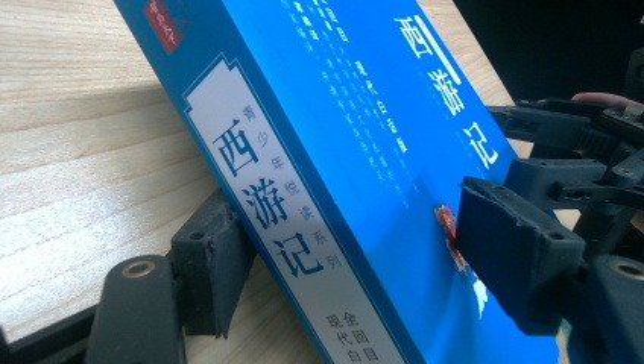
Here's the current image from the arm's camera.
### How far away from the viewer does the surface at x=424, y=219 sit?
0.086 m.

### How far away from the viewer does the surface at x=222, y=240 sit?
0.070 m.

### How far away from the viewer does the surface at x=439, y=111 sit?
0.136 m.

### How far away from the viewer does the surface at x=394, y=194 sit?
0.080 m.

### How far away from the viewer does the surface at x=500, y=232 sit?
0.076 m.

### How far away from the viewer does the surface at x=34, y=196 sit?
0.085 m.

